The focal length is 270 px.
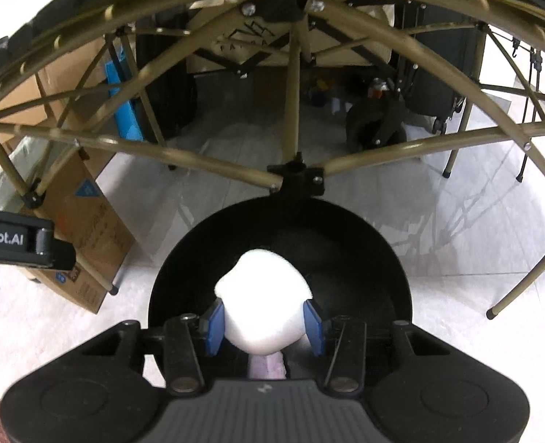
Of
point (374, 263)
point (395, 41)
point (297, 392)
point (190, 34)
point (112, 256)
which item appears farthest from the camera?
point (112, 256)

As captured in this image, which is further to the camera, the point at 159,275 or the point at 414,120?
the point at 414,120

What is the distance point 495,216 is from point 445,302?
0.34 meters

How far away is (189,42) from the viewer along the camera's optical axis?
147 mm

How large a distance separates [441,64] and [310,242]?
214 mm

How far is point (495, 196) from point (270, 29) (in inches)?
30.02

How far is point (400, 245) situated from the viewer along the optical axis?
532mm

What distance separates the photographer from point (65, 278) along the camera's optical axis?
0.40m

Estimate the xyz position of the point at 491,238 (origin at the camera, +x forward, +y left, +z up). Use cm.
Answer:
(50.9, -54.5, -3.1)

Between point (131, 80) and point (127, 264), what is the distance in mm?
505

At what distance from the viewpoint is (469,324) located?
0.40m

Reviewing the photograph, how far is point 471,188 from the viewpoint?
621 millimetres

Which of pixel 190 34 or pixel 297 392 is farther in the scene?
pixel 190 34

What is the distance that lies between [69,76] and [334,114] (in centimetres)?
89.2

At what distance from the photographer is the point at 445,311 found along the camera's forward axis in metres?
0.42

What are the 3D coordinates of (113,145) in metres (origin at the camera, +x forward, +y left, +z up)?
(0.202, 0.138, 0.069)

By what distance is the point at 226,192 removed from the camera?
68.4cm

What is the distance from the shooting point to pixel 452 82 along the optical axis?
0.13 m

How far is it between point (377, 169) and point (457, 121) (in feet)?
1.86

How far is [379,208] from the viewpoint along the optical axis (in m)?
0.60

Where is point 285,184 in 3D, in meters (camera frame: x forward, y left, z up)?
(0.226, -0.011, 0.031)

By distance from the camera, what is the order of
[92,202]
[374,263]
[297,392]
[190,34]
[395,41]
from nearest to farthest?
[297,392] → [395,41] → [190,34] → [374,263] → [92,202]

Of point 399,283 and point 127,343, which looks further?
point 399,283
